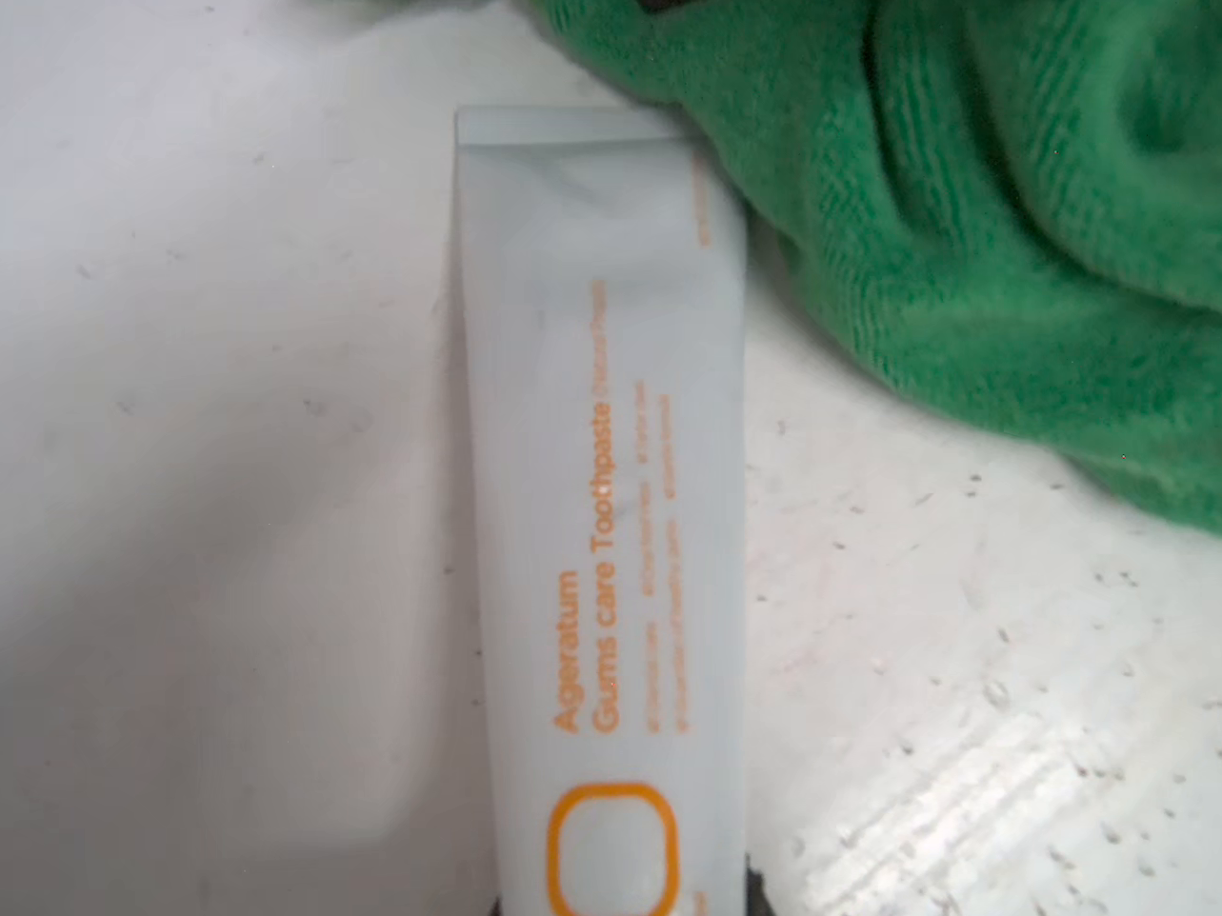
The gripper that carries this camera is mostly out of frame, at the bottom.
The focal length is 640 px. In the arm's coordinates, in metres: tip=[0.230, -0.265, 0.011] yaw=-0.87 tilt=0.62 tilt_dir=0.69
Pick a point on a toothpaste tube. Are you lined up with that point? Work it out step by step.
Toothpaste tube: pixel (599, 518)
Where the gripper would land if it went straight down: (620, 898)
Error right in the picture: about -0.002 m
Error up in the picture: about 0.050 m
Picture right, in the arm's axes = (cos(yaw), sin(yaw)) = (cos(-0.87), sin(-0.87)) = (0.645, -0.764)
Picture up, in the arm's axes = (-sin(yaw), cos(yaw)) = (0.764, 0.645)
Move = error right * picture right + error up * picture up = -0.002 * (0.645, -0.764) + 0.050 * (0.764, 0.645) = (0.037, 0.034) m
New position = tip + move = (0.230, -0.265) + (0.037, 0.034) = (0.267, -0.231) m
Length of the move = sqrt(0.037^2 + 0.034^2) = 0.050 m
Lined up (within 0.02 m)? 0.050 >= 0.02, so no
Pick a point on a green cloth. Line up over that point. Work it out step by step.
Green cloth: pixel (1144, 272)
Where the gripper would land if it went straight down: (620, 898)
Error right in the picture: about 0.060 m
Error up in the picture: about 0.074 m
Picture right, in the arm's axes = (cos(yaw), sin(yaw)) = (cos(-0.87), sin(-0.87)) = (0.645, -0.764)
Picture up, in the arm's axes = (-sin(yaw), cos(yaw)) = (0.764, 0.645)
Move = error right * picture right + error up * picture up = 0.060 * (0.645, -0.764) + 0.074 * (0.764, 0.645) = (0.095, 0.002) m
New position = tip + move = (0.230, -0.265) + (0.095, 0.002) = (0.325, -0.263) m
Length of the move = sqrt(0.095^2 + 0.002^2) = 0.095 m
Lined up before moving (within 0.02 m)? 0.095 >= 0.02, so no
